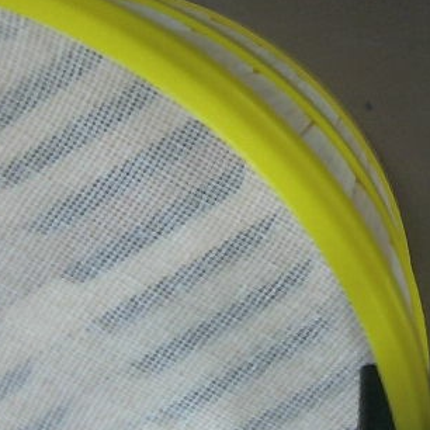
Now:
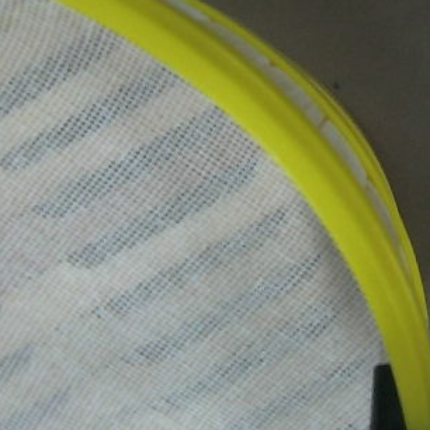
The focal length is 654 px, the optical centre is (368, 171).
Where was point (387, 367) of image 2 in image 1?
moved
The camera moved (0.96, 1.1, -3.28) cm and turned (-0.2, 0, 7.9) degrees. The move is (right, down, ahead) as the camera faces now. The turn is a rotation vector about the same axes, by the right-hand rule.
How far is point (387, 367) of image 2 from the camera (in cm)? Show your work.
In image 1: it moved, so can't triangulate
Estimated depth ~ 15.4 cm
